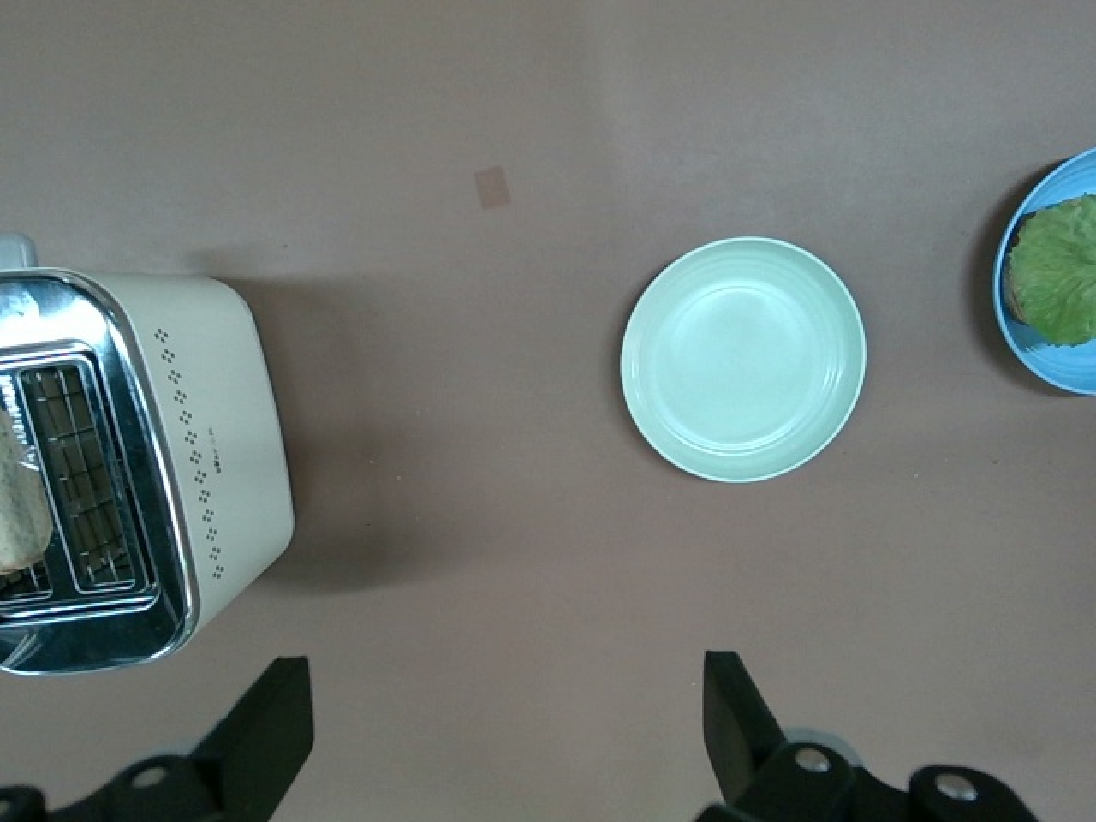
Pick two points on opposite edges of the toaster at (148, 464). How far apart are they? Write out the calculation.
Real size ≈ 24.8 cm
Endpoints: (148, 276), (148, 661)
Apparent size = 661 − 276 = 385 px
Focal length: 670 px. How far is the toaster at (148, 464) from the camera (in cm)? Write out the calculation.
Depth = focal length × real size / apparent size = 670 × 24.8 / 385 = 43.2 cm
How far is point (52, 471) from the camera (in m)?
0.40
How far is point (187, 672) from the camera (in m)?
0.61
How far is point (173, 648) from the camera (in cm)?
41.6
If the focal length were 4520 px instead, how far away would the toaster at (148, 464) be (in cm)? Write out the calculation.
Depth = focal length × real size / apparent size = 4520 × 24.8 / 385 = 291.2 cm
